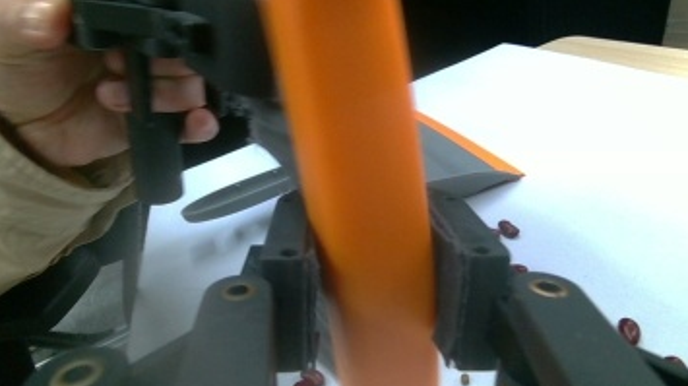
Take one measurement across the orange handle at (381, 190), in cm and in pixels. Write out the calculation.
Actual size ≈ 2.3 cm
Opposite edges: (306, 204), (422, 183)
Size in pixels = sqrt((422 - 306)^2 + (204 - 183)^2) = 118 px
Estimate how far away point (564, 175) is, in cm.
30.2
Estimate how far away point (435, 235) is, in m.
0.084
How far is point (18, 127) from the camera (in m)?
0.192
